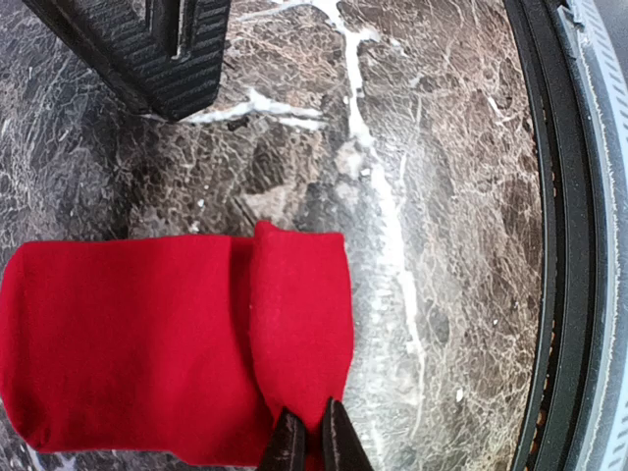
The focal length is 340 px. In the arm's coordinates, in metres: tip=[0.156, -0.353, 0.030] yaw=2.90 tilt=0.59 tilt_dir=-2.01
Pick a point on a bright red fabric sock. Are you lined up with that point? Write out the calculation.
Bright red fabric sock: pixel (130, 350)
Where the gripper would land: (313, 412)
Error right in the picture ≈ -0.059 m
Error up in the picture ≈ 0.015 m
Picture right, in the arm's axes = (cos(yaw), sin(yaw)) = (cos(2.90), sin(2.90)) = (-0.971, 0.239)
Picture up, in the arm's axes = (-sin(yaw), cos(yaw)) = (-0.239, -0.971)
Move = error right × picture right + error up × picture up = -0.059 × (-0.971, 0.239) + 0.015 × (-0.239, -0.971) = (0.054, -0.029) m
Target = tip + move = (0.156, -0.353) + (0.054, -0.029) = (0.210, -0.382) m
Length of the move = √(0.054² + (-0.029)²) = 0.061 m
Lined up (within 0.02 m)? 0.061 ≥ 0.02, so no
